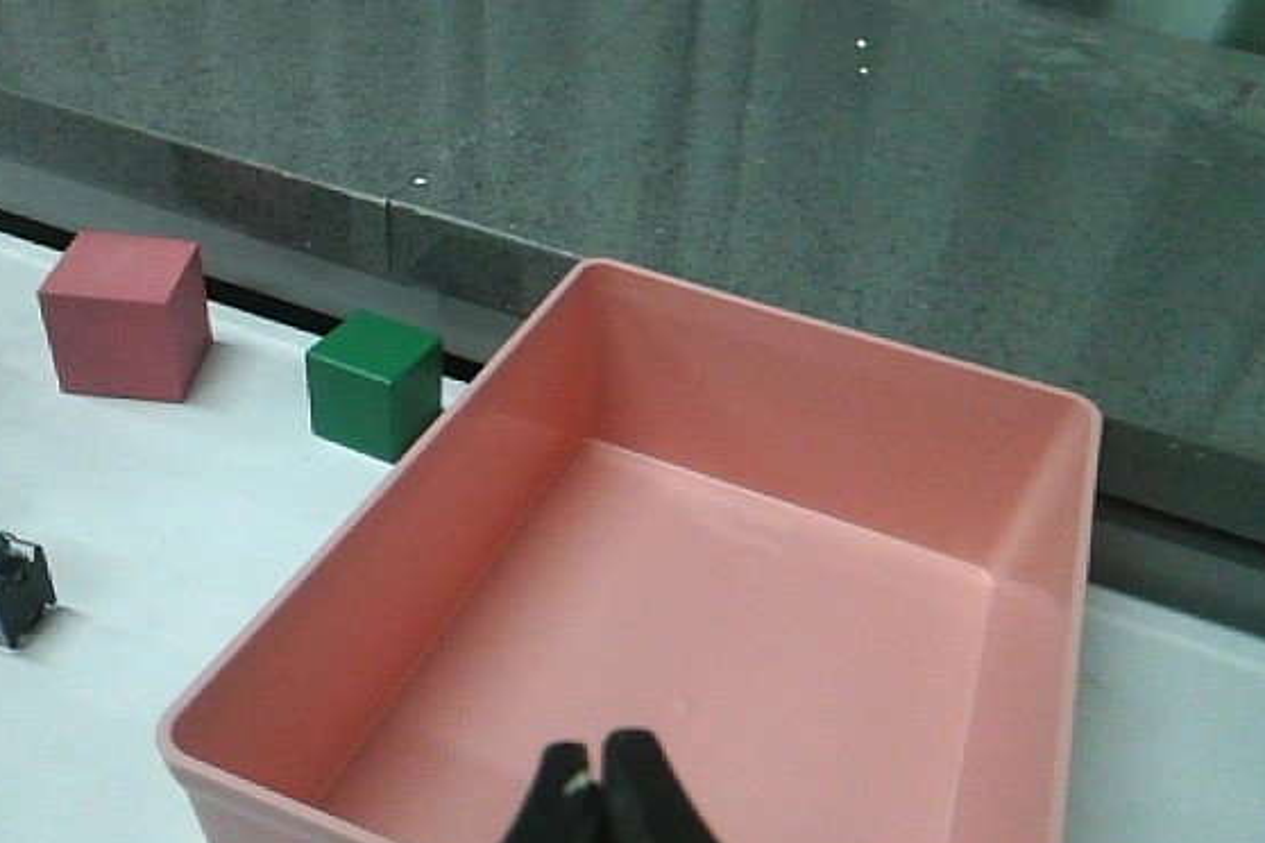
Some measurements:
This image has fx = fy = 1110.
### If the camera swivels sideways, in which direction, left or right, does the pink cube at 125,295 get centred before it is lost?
left

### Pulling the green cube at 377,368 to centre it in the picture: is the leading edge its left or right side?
right

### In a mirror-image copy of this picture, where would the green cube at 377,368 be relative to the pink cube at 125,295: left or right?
left

